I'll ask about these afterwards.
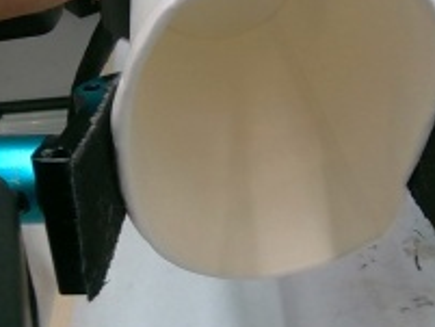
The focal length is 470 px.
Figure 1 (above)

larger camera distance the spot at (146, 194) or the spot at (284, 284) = the spot at (284, 284)
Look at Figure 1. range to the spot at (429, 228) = 0.247 metres
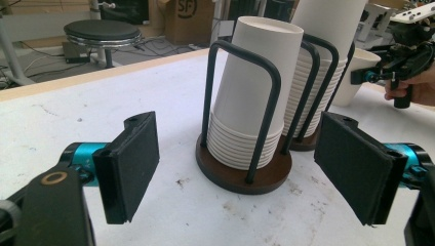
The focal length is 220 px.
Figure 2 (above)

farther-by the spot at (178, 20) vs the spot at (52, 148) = 2.221 metres
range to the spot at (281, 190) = 0.225 metres
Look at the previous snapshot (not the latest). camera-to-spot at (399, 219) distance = 0.255 metres
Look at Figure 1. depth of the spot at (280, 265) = 0.104 metres
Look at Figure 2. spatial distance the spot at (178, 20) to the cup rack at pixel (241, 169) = 2.559 metres
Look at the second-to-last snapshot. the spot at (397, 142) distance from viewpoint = 0.096 metres
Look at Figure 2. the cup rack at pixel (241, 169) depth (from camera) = 0.223 metres
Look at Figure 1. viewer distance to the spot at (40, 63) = 1.772 metres
